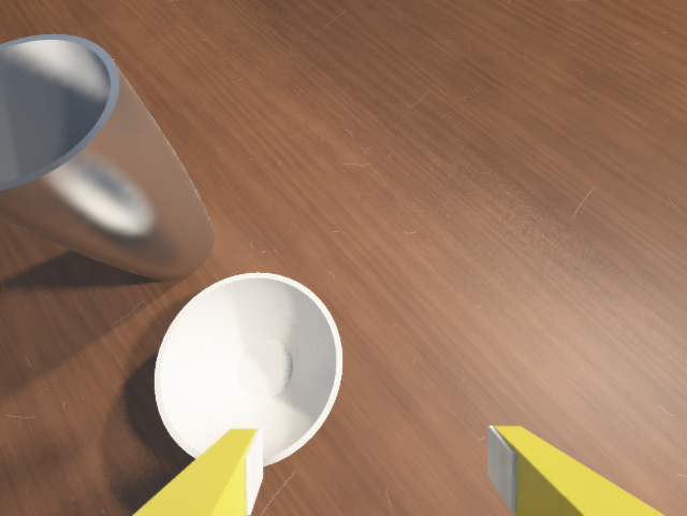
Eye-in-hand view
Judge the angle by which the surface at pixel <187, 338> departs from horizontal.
56 degrees

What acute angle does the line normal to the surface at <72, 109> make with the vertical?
88 degrees

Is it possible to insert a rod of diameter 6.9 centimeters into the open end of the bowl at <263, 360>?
yes

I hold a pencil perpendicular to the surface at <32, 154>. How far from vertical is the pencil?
87 degrees

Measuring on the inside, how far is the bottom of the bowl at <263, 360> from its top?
3.8 centimeters

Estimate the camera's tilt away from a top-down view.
22 degrees

